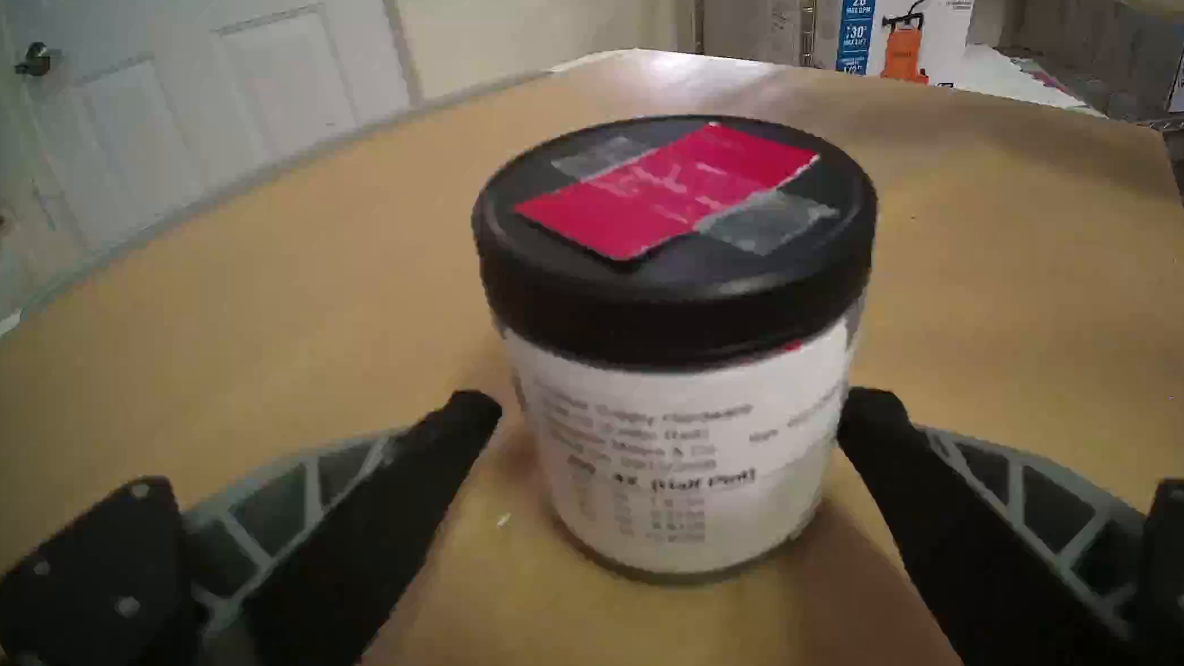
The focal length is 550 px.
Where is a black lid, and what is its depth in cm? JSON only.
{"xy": [695, 301], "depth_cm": 6.4}
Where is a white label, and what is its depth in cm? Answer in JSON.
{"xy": [675, 472], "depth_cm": 8.6}
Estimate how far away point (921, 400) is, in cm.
15.6
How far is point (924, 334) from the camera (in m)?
0.180
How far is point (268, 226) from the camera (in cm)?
26.3
